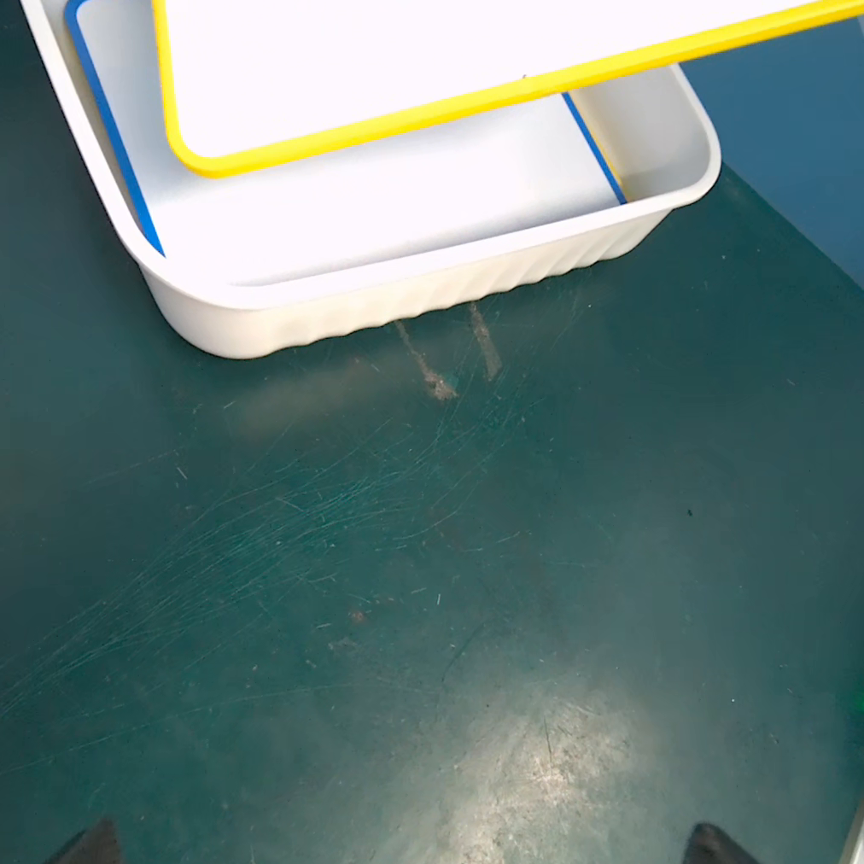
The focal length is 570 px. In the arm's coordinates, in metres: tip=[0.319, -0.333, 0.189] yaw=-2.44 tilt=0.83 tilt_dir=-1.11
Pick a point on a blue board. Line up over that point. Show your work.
Blue board: at (386, 205)
Going straight down, the gripper lands at: (300, 760)
Error right in the picture ≈ 0.033 m
Error up in the picture ≈ 0.279 m
Picture right, in the arm's axes = (cos(yaw), sin(yaw)) = (cos(-2.44), sin(-2.44)) = (-0.764, -0.645)
Picture up, in the arm's axes = (-sin(yaw), cos(yaw)) = (0.645, -0.764)
Move = error right × picture right + error up × picture up = 0.033 × (-0.764, -0.645) + 0.279 × (0.645, -0.764) = (0.155, -0.234) m
Goal = tip + move = (0.319, -0.333) + (0.155, -0.234) = (0.474, -0.567) m
Length of the move = √(0.155² + (-0.234)²) = 0.281 m
Already lined up (within 0.02 m)? 0.281 ≥ 0.02, so no
